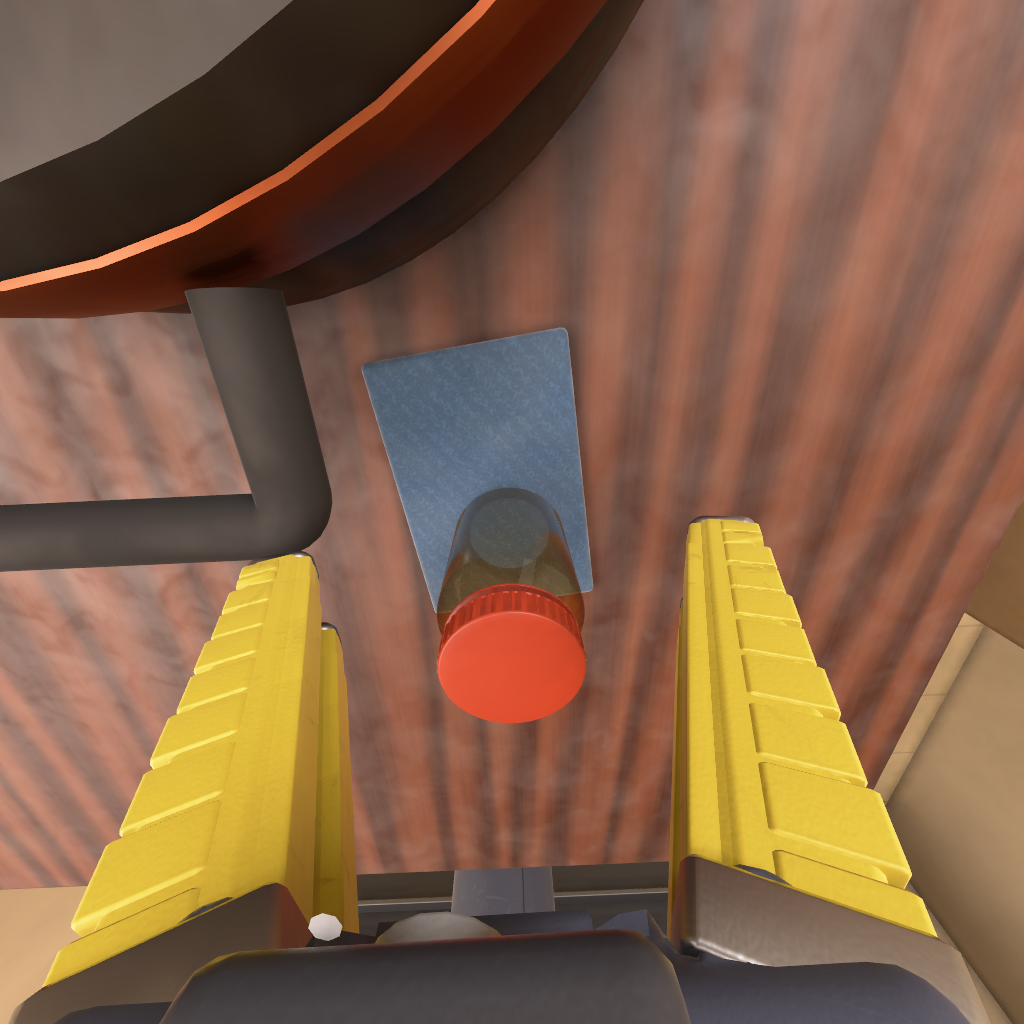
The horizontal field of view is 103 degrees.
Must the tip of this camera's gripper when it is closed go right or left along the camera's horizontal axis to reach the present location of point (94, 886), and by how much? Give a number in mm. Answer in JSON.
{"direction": "left", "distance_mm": 50}

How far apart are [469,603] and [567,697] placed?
0.058m

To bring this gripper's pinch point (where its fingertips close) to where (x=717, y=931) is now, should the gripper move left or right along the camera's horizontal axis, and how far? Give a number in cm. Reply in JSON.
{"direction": "right", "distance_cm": 2.4}

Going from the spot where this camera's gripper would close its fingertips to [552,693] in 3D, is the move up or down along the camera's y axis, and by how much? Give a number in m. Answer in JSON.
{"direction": "down", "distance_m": 0.050}

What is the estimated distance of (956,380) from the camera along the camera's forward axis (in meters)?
0.247

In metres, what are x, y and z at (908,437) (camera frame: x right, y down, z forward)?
(0.254, -0.048, 0.261)

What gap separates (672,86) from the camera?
19.0 centimetres

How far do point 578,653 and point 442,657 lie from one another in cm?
5.4

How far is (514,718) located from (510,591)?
0.192ft

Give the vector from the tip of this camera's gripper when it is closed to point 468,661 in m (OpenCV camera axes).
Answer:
(-0.015, 0.034, 0.019)

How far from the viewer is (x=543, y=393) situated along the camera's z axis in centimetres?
23.8

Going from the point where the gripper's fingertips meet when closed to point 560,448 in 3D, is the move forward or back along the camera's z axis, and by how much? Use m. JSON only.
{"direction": "forward", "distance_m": 0.108}

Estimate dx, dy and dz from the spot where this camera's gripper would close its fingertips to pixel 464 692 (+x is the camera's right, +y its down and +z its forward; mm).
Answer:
(-17, 49, 26)

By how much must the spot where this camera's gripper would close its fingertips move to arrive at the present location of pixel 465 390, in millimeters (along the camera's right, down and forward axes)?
(-24, -97, 93)

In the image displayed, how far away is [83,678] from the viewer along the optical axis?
33.5cm

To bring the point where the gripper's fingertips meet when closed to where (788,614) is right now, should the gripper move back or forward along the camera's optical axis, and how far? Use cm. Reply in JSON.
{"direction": "back", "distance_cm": 5.9}

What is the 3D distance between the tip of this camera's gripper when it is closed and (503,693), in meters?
0.056

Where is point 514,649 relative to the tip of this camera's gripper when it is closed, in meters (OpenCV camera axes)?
(0.004, 0.028, 0.016)

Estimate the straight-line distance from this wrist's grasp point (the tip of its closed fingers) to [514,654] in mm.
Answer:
35

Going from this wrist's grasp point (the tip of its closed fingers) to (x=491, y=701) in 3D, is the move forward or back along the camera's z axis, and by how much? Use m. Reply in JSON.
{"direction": "forward", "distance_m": 0.028}
